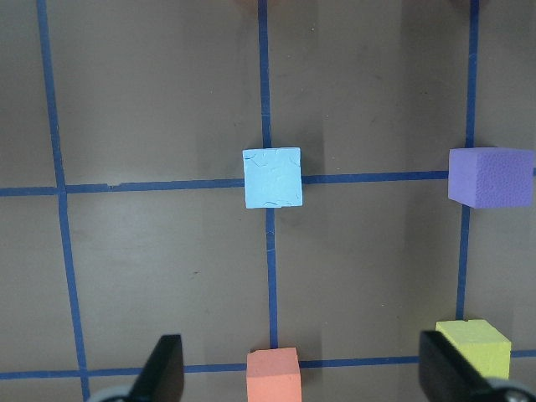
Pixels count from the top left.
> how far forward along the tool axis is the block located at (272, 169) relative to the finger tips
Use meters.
approx. 0.25 meters
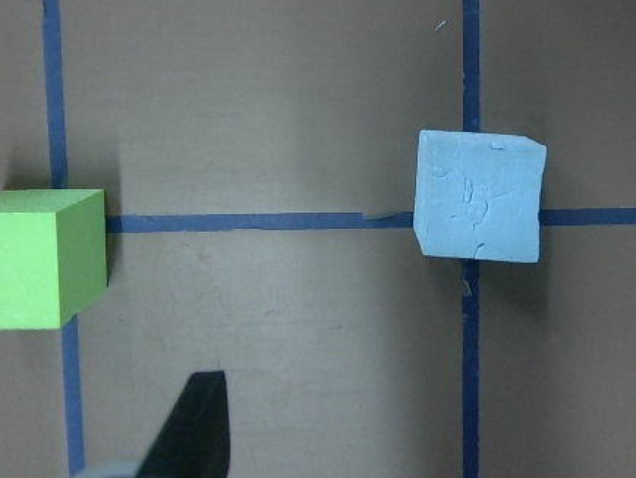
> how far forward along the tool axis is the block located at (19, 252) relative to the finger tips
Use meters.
approx. 0.18 meters
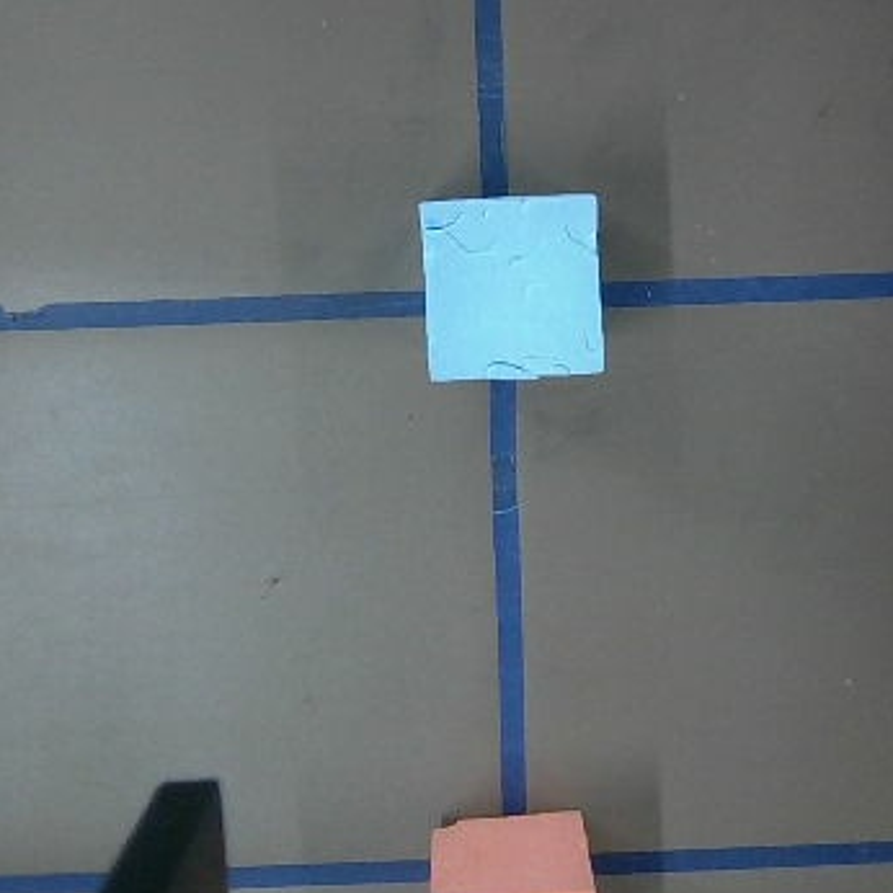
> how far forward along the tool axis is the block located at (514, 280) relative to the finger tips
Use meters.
approx. 0.25 meters
